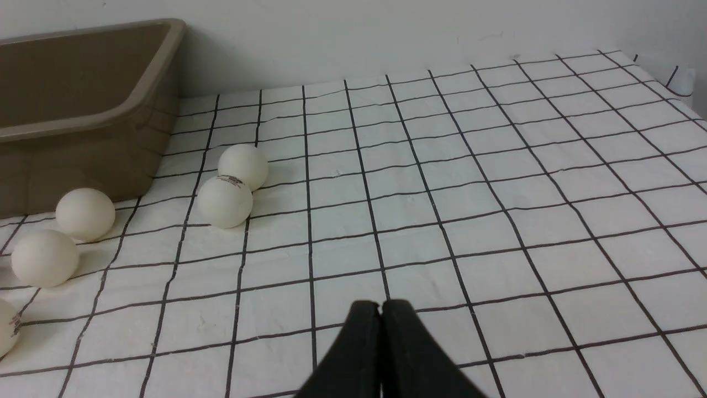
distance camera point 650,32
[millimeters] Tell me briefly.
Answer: Roughly 575 mm.
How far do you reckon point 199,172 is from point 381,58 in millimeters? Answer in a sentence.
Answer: I'd say 248 mm.
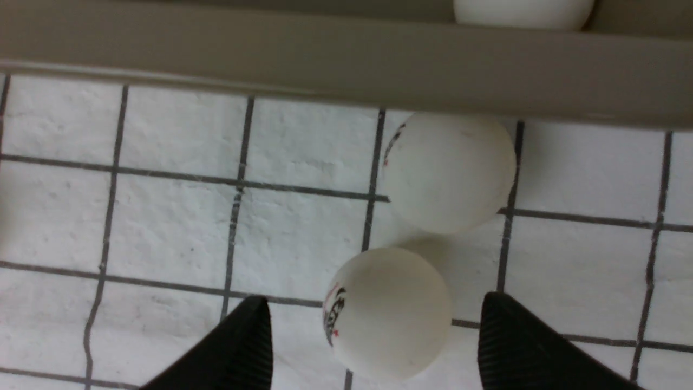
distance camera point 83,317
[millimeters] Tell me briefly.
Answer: Roughly 182 mm.
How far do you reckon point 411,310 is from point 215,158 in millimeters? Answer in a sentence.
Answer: I'd say 92 mm.
